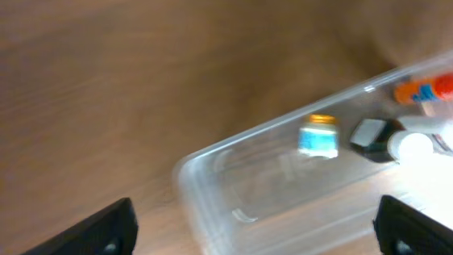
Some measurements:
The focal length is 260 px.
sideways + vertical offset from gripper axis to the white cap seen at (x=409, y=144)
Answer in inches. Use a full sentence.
To line the gripper up with the white cap seen at (x=409, y=144) in its own frame, it should move 5.1 in to the right and 1.9 in down.

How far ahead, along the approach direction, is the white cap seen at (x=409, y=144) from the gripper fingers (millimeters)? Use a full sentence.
Projected onto the approach axis, the distance from the fingertips to the white cap seen at (x=409, y=144) comes to 121 mm.

